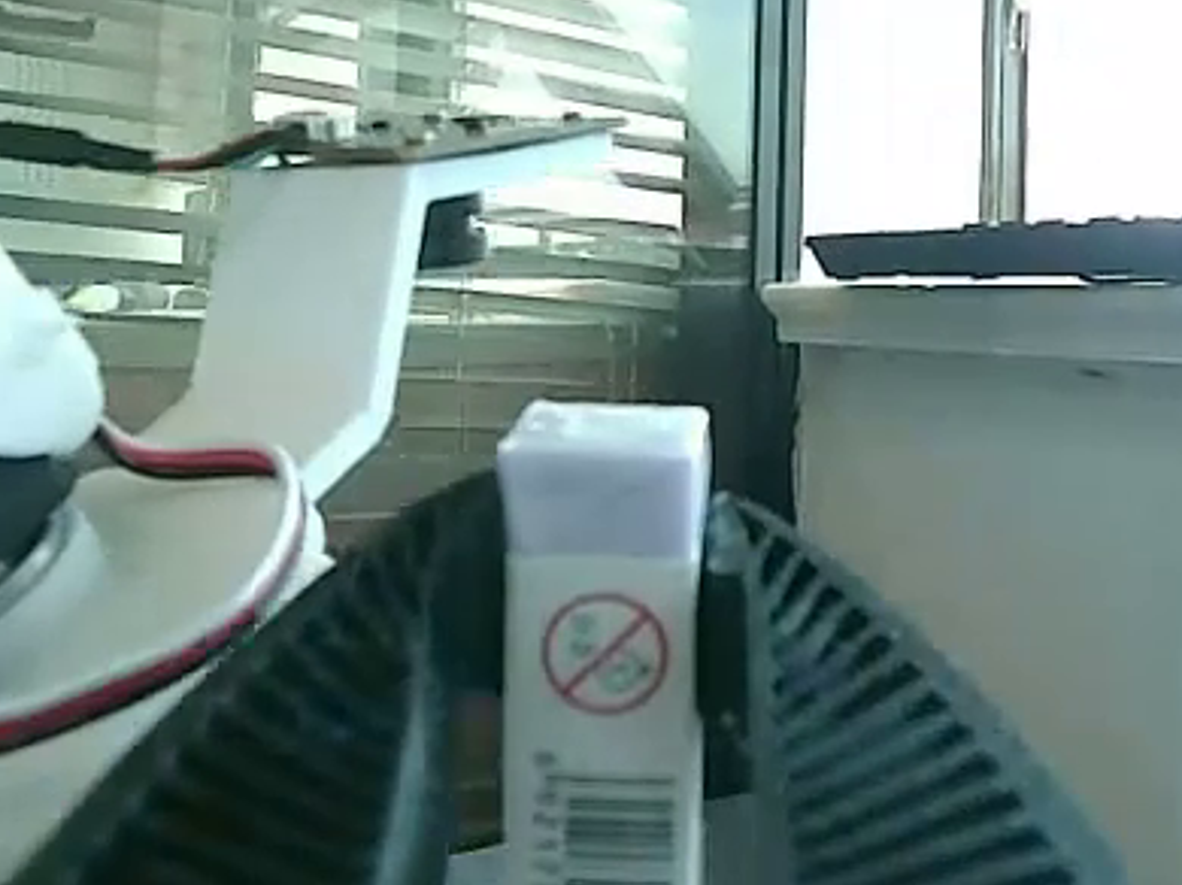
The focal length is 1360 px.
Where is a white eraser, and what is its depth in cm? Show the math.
Position in the image: (604, 698)
Opposite edges: (504, 695), (695, 695)
Size in the image = 695 - 504 = 191 px
True size ≈ 1.6 cm
Depth = focal length × true size / size in the image = 1360 × 1.6 / 191 = 11.4 cm
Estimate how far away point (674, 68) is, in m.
0.748
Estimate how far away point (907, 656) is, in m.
0.103
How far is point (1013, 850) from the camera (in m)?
0.084
